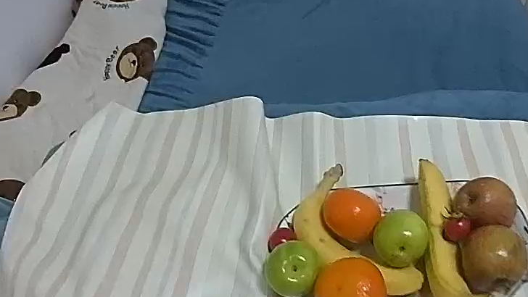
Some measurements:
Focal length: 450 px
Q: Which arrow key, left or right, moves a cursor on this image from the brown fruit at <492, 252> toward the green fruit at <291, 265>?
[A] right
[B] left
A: B
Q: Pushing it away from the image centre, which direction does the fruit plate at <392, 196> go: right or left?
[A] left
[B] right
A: B
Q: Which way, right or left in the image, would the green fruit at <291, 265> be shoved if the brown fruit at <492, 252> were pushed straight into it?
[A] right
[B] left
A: B
